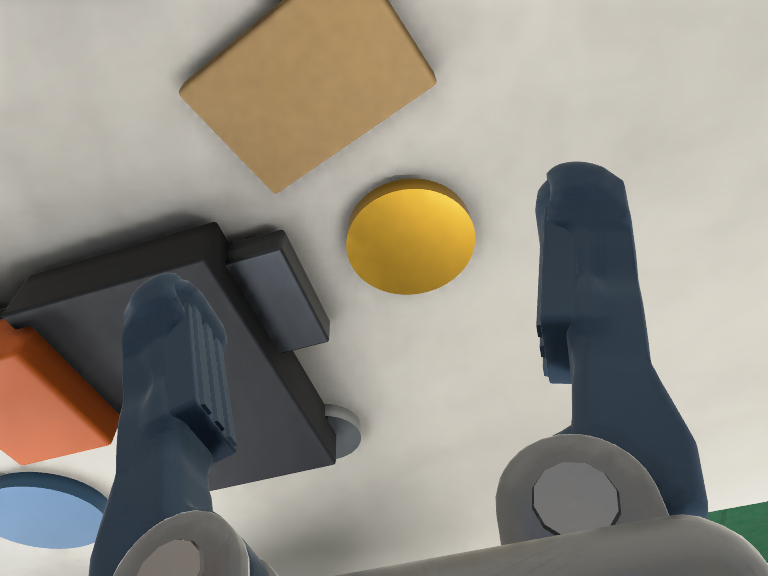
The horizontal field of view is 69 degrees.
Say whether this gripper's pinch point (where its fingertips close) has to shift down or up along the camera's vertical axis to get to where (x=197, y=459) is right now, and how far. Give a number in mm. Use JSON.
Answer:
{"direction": "down", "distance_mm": 36}

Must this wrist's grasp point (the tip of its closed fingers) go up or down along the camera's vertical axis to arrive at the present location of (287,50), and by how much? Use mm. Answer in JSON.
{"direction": "up", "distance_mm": 87}

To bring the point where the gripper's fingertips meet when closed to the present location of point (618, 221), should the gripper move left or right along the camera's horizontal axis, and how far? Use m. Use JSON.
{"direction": "right", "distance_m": 0.044}

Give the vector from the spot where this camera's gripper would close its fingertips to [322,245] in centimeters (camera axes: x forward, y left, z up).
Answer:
(17.2, 2.9, 1.6)

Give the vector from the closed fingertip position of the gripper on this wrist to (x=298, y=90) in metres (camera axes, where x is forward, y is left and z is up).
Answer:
(0.107, 0.032, 0.075)

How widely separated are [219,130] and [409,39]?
88mm

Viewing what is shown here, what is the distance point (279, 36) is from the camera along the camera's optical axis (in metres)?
0.216

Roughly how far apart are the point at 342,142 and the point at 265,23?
56mm

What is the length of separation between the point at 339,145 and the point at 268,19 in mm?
57

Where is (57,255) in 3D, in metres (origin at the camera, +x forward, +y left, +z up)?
(0.291, 0.170, 0.017)

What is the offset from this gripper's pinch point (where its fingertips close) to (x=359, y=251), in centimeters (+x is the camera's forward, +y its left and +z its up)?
(16.3, 0.9, 1.2)

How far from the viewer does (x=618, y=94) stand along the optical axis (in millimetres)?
250

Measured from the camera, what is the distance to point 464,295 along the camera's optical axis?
32.2 centimetres

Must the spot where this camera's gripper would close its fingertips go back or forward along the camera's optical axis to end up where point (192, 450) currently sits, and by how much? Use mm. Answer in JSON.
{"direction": "back", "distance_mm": 28}

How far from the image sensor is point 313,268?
0.999ft

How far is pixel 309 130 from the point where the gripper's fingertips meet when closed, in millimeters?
136

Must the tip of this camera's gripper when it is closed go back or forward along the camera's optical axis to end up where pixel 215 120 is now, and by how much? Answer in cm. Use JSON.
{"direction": "forward", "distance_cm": 11.3}

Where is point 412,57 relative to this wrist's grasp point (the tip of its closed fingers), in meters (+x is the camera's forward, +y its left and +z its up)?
(0.101, -0.015, 0.086)

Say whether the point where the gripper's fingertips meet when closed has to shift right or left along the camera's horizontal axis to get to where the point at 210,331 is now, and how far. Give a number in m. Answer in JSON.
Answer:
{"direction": "left", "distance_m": 0.034}

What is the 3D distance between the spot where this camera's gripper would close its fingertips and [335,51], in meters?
0.132
